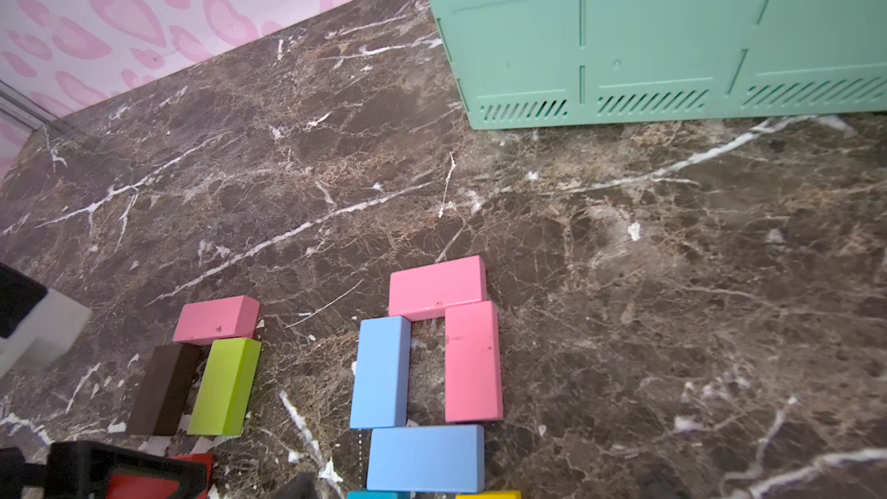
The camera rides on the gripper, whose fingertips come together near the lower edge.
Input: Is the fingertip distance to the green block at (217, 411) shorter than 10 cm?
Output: No.
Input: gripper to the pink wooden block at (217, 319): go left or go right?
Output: Confirmed: left.
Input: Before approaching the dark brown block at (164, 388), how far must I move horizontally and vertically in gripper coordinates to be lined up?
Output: Go 22.5 cm left and 7.2 cm down.
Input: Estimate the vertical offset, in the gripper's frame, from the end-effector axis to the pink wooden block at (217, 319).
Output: It's 3.5 cm down in the gripper's frame.
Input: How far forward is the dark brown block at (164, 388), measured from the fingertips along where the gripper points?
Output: I'd say 12.5 cm.
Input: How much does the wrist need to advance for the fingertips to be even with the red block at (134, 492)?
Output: Roughly 7.0 cm.
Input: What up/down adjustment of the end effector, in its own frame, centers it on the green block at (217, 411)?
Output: Go 7.2 cm down.
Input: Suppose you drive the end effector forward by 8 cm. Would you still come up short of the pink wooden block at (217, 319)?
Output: Yes.
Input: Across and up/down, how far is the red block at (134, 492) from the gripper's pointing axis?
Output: It's 20.9 cm left and 10.1 cm down.
